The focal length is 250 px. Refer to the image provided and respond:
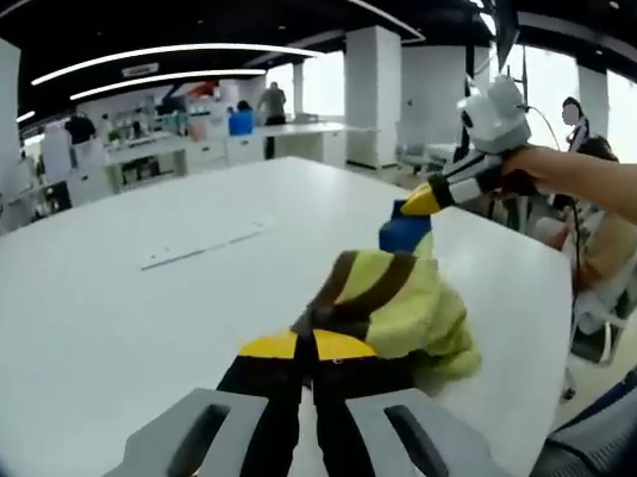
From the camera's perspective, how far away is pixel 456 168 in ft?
0.885

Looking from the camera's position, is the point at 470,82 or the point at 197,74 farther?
the point at 197,74

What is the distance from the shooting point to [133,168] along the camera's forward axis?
359.0 centimetres

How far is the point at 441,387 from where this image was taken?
0.676 ft

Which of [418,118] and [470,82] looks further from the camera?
[418,118]

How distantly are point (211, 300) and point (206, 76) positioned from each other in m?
7.218

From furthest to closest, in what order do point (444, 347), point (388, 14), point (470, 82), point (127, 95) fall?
point (127, 95)
point (388, 14)
point (470, 82)
point (444, 347)

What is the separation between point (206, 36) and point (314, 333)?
549.2 cm

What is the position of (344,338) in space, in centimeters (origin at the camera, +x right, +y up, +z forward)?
(1.2, -4.3, 10.2)

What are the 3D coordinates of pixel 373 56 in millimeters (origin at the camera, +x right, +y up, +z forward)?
(1007, 3133, 3488)

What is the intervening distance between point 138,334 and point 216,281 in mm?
146

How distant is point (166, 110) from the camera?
15.512ft

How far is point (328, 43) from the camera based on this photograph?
14.304 ft

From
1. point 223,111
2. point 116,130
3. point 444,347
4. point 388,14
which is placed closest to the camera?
point 444,347

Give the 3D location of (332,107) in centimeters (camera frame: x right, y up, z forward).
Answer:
(34.2, 284.4, 499.2)

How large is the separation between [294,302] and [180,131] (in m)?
5.559

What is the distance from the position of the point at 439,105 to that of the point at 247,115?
365.8 centimetres

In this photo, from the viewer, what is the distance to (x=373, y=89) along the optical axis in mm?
3748

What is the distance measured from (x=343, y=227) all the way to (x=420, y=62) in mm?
5212

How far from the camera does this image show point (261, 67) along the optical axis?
18.960ft

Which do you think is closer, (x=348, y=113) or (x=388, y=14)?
(x=388, y=14)

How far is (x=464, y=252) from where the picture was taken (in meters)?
0.434

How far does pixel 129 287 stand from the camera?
0.320m
